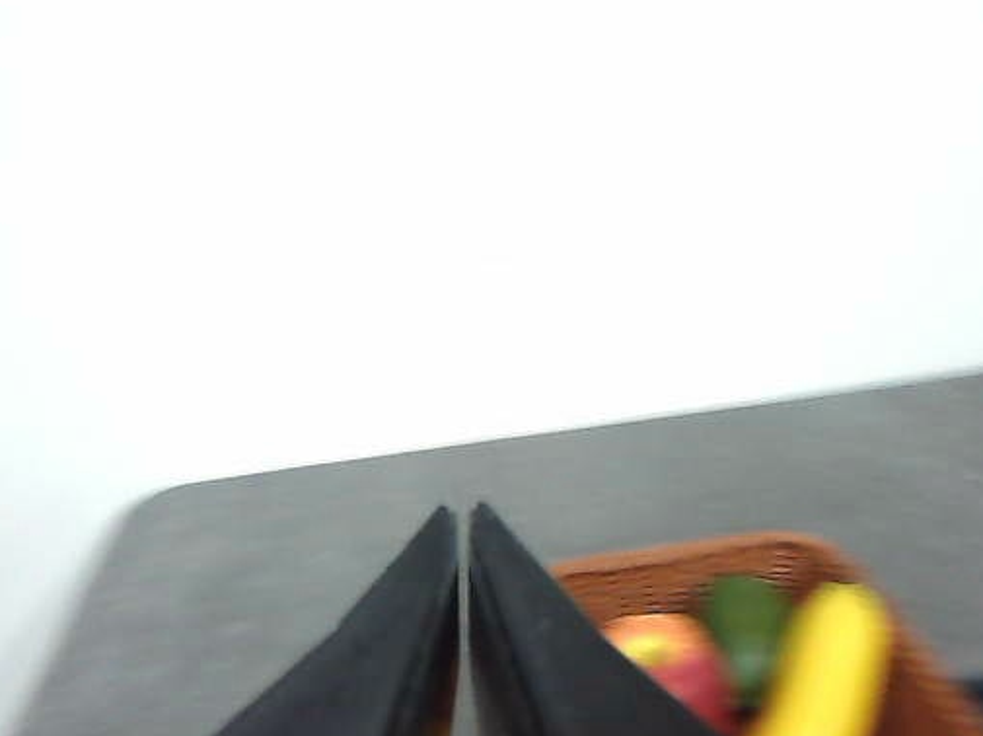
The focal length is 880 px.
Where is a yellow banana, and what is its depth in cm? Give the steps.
Location: (814, 725)
Edges: (780, 665), (881, 705)
Size in pixels = sqrt((881 - 780)^2 + (705 - 665)^2) = 109 px
True size: about 5.6 cm
Depth = focal length * true size / size in pixels = 880 * 5.6 / 109 = 45.2 cm
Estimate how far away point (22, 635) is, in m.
0.823
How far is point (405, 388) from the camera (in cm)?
78.9
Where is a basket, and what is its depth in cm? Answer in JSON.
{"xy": [937, 735], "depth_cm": 41.0}
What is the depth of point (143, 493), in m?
0.792
